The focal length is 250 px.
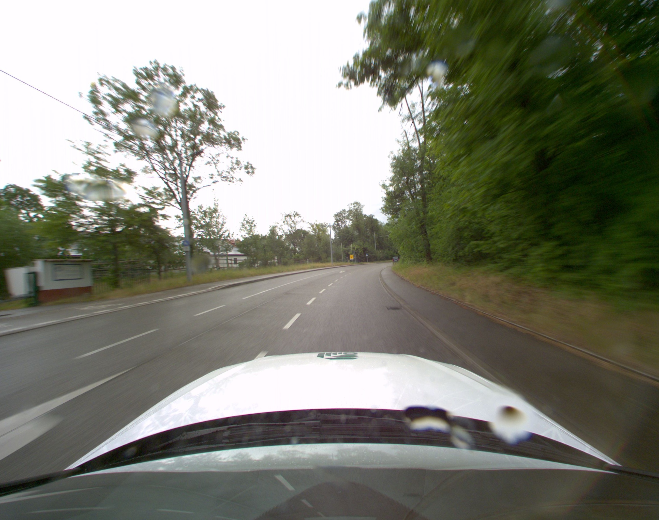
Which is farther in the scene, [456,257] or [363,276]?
[363,276]

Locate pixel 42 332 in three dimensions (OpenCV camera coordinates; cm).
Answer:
(-636, 160, 537)

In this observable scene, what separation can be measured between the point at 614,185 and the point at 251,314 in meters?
7.68

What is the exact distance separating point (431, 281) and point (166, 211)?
15120 mm

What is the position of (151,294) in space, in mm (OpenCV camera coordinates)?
(-8737, 1717, 11807)

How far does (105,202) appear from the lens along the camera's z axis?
39.7 feet

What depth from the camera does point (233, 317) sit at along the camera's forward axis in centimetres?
652

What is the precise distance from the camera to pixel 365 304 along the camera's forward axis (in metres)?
8.24

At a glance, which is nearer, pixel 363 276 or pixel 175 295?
pixel 175 295

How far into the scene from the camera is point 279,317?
656 cm

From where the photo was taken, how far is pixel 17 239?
1580cm

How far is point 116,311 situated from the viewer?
7.54 meters

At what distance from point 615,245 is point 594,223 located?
61.8 inches

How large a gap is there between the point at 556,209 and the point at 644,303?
2487 millimetres

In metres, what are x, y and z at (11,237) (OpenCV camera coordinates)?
(-19.47, -1.24, 14.86)

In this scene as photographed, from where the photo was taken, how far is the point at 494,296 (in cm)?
597

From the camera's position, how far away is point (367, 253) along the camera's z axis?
7429 cm

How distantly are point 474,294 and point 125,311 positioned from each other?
1035 centimetres

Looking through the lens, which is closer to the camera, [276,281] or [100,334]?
[100,334]

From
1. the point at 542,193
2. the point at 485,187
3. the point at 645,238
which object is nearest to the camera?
the point at 645,238

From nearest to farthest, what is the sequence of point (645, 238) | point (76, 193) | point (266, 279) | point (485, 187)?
point (645, 238)
point (485, 187)
point (76, 193)
point (266, 279)

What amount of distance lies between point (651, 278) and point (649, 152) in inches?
69.7

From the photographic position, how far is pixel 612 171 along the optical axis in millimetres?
3789
